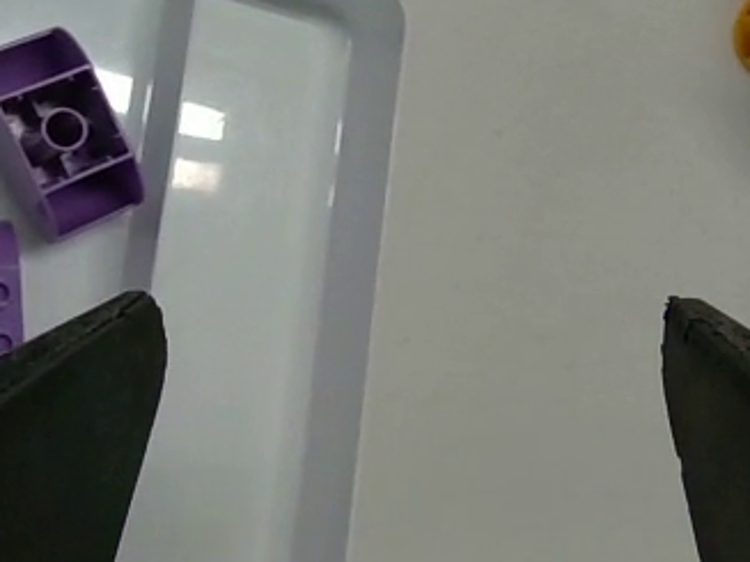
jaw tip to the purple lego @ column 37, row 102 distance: 18.2 centimeters.
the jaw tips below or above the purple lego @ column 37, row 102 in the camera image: Below.
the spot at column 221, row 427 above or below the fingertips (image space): Below.
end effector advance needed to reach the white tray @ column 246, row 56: 19.4 centimeters.
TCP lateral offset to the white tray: 7.4 centimeters to the left.
